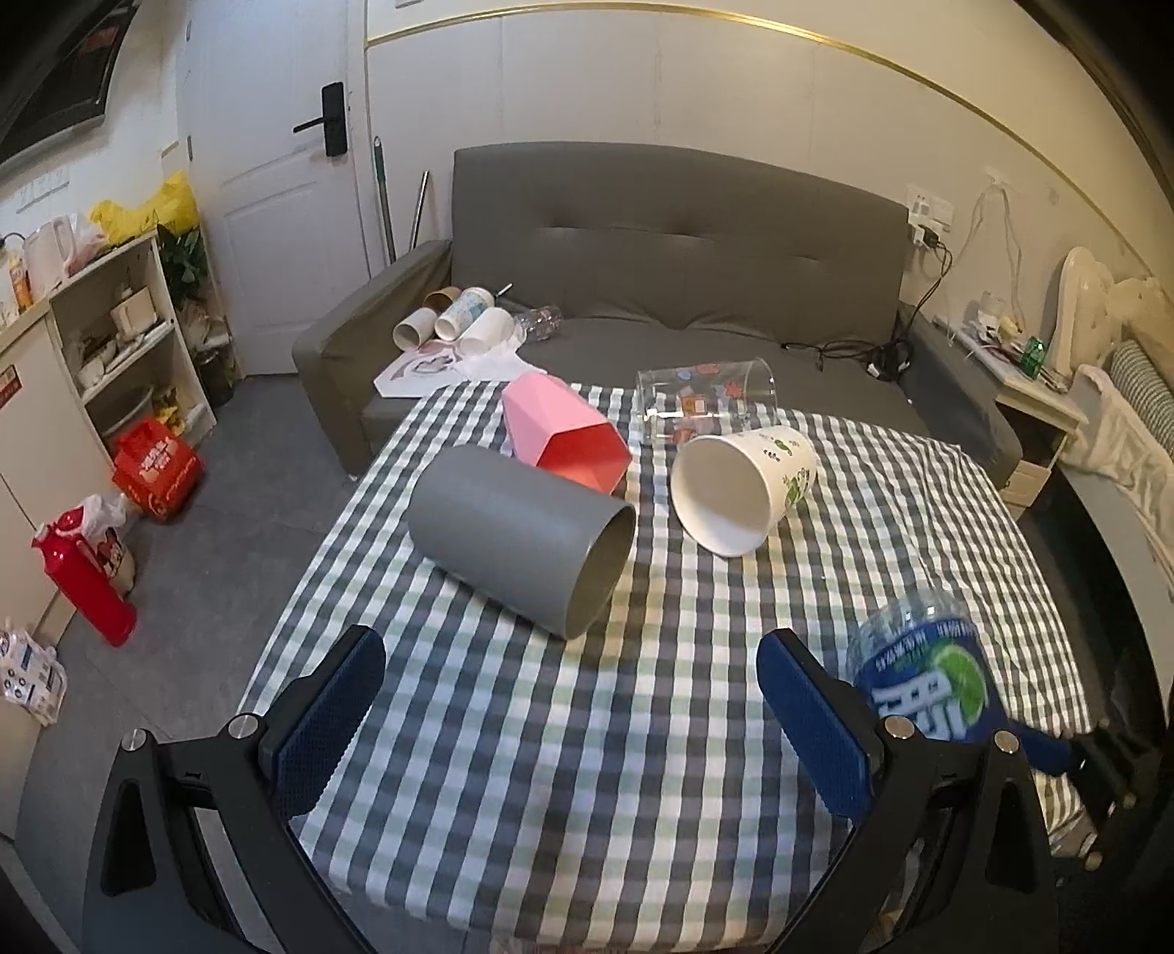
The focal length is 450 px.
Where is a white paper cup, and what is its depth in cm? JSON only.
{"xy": [417, 326], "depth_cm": 90.9}
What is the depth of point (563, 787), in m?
0.17
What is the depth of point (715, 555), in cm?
26.6
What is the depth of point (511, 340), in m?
0.93
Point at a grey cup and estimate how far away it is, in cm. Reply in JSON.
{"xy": [523, 534], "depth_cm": 19.4}
